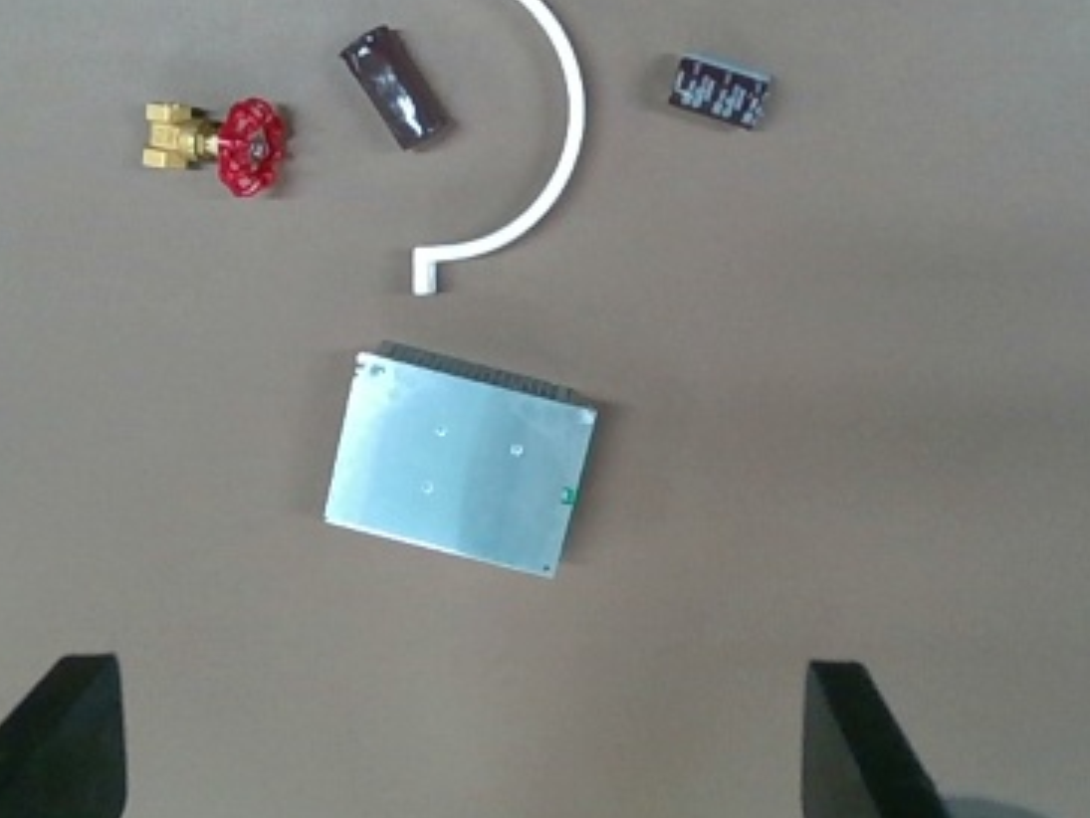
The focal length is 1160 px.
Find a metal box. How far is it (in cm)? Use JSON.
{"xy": [461, 455], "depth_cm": 62.1}
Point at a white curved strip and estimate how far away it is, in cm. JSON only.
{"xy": [428, 258], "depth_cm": 61.8}
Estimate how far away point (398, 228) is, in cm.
64.1
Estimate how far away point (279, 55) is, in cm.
62.8
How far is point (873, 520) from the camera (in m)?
0.65
